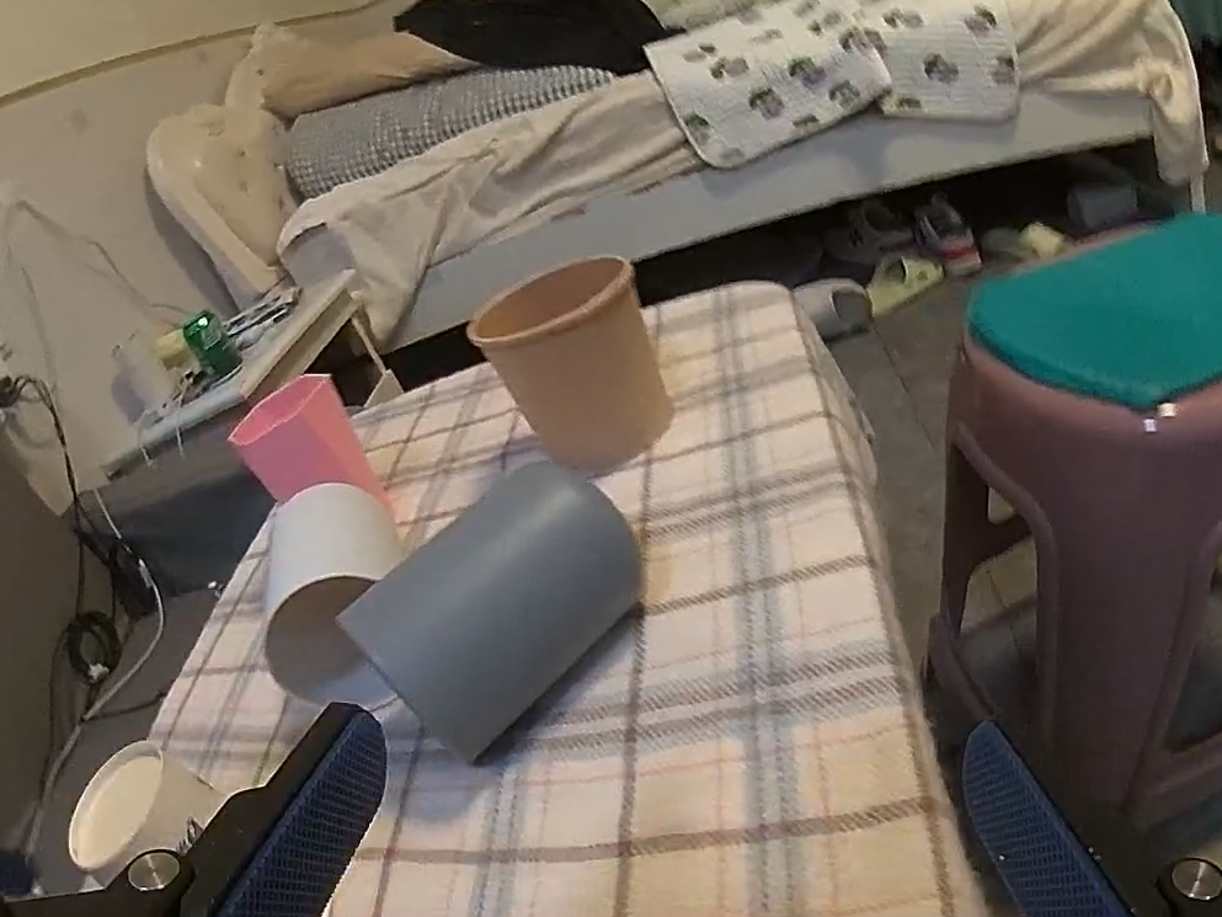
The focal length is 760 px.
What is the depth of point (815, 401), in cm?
37.5
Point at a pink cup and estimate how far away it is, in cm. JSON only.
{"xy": [298, 438], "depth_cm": 36.6}
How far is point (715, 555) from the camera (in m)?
0.312
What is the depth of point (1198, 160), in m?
1.197
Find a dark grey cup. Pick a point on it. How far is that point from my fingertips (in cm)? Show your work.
Where the fingertips would meet: at (684, 711), depth: about 12.9 cm
Dark grey cup: at (517, 588), depth: about 25.1 cm
Ahead = object depth - fingertip depth = 25.1 - 12.9 = 12.2 cm
Right of the fingertips: about -5.5 cm
Down from the fingertips: about -0.7 cm
Straight-line distance = sqrt(ahead^2 + right^2 + down^2) = sqrt(12.2^2 + (-5.5)^2 + (-0.7)^2) = 13.4 cm
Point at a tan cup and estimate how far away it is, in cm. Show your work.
Pixel: (565, 339)
Edges: (510, 392), (651, 344)
Apparent size = sqrt((651 - 510)^2 + (392 - 344)^2) = 149 px
Physical size: about 7.4 cm
Distance from the camera = focal length * physical size / apparent size = 760 * 7.4 / 149 = 37.7 cm
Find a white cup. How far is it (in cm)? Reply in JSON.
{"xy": [127, 816], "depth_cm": 18.4}
